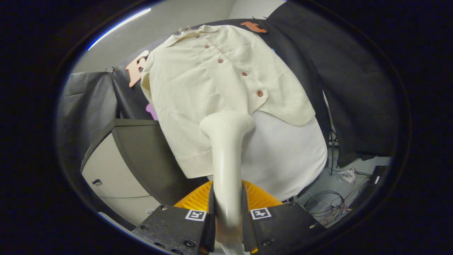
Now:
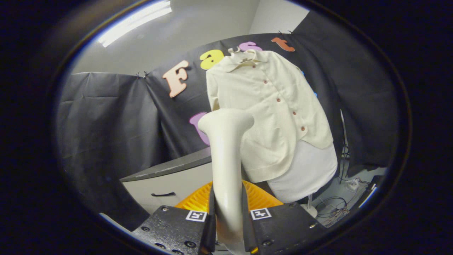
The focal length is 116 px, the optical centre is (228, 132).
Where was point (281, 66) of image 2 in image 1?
[233, 33]
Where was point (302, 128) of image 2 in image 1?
[258, 93]
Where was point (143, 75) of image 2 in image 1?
[111, 70]
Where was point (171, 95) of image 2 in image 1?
[130, 84]
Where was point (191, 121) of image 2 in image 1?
[147, 109]
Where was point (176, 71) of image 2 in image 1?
[137, 61]
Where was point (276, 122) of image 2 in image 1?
[216, 86]
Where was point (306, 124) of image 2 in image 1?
[265, 88]
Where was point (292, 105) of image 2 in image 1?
[242, 66]
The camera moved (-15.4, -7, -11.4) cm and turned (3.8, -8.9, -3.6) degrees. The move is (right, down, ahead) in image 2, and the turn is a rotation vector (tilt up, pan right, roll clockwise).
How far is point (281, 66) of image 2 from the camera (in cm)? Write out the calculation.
Match in image 1: (233, 33)
Lens distortion: too large to triangulate
Estimated depth ≈ 41.4 cm
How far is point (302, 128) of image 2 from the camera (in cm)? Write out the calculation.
Match in image 1: (258, 93)
Lens distortion: too large to triangulate
Estimated depth ≈ 37.4 cm
